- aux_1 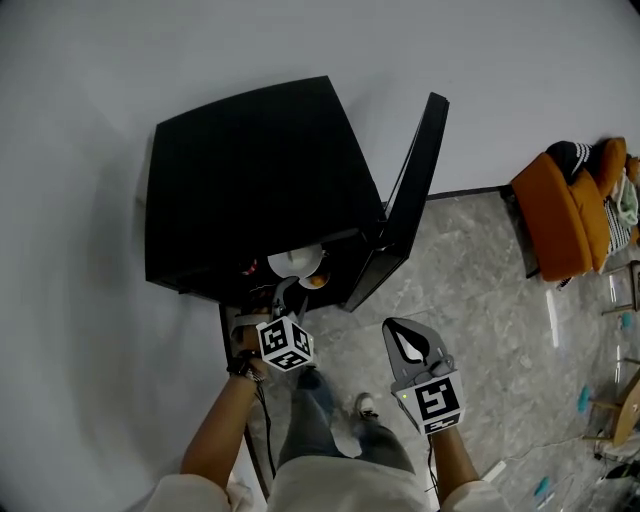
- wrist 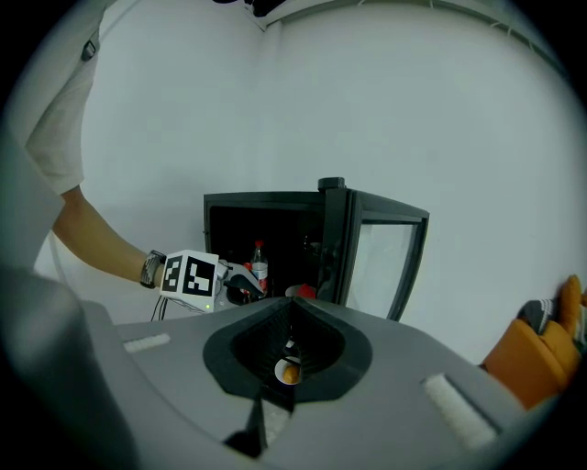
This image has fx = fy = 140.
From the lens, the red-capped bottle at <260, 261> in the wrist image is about 46.6 cm away.
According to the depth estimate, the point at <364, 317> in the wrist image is 7.6 cm from the camera.
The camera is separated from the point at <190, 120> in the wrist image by 44.7 cm.
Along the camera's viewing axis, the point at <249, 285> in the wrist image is 28.9 cm out.
